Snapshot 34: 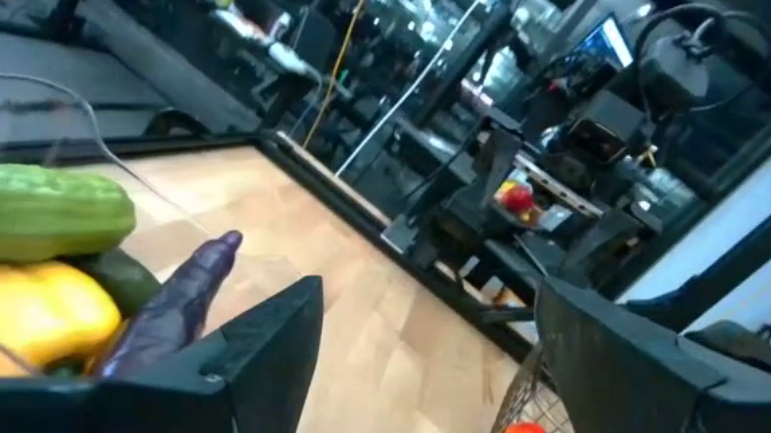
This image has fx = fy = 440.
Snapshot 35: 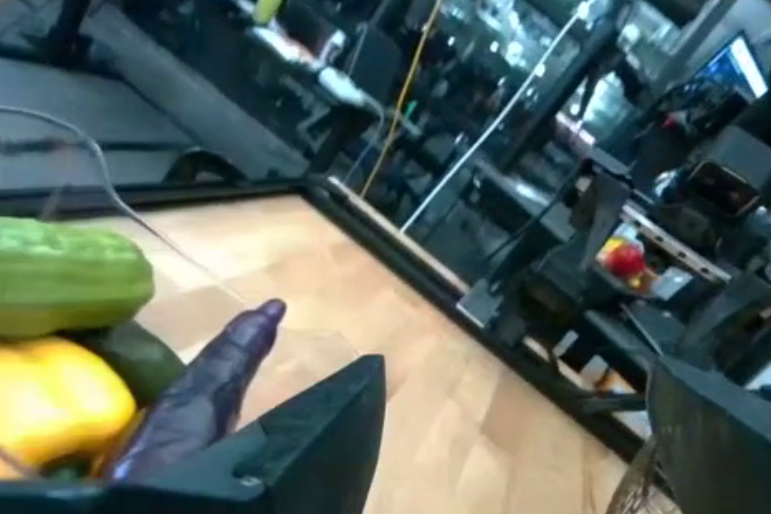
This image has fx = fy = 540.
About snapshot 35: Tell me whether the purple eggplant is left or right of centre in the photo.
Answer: Left
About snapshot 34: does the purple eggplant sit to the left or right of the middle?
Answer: Left
